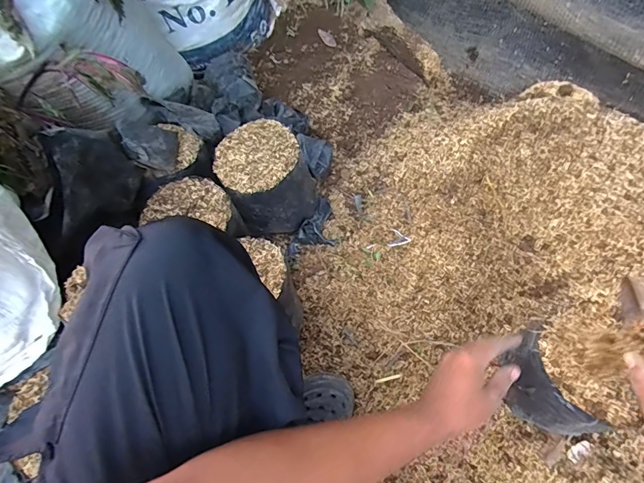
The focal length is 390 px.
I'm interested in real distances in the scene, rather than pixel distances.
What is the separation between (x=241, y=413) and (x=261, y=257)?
298mm

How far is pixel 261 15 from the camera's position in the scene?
1.184m

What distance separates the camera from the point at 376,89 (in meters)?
1.065

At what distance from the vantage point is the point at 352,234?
0.758 m

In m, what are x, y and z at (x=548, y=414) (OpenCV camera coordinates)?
(0.306, 0.234, 0.521)

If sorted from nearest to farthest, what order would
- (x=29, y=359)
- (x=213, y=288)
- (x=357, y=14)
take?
1. (x=213, y=288)
2. (x=29, y=359)
3. (x=357, y=14)

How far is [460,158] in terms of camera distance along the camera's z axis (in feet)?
2.372

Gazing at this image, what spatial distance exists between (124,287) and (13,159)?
22.85 inches

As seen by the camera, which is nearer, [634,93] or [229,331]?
[229,331]

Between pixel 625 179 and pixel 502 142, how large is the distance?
25.3 centimetres

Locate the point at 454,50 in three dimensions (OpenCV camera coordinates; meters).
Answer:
(0.349, -0.503, 1.021)

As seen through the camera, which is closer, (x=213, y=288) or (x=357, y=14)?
(x=213, y=288)

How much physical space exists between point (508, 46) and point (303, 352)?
2.692 ft

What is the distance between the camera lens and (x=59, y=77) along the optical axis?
2.261 ft

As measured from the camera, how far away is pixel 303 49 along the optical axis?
119.1 cm

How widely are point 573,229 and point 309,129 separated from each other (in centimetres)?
61.4

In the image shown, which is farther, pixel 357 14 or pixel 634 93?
pixel 357 14

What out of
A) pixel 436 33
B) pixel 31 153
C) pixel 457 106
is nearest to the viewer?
pixel 31 153

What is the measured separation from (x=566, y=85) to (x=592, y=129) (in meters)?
0.183

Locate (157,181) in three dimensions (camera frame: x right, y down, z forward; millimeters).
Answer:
(-290, -107, 703)

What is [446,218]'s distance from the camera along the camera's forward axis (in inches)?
28.75

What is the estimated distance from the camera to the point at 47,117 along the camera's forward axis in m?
0.750

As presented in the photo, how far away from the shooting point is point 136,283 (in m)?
0.300
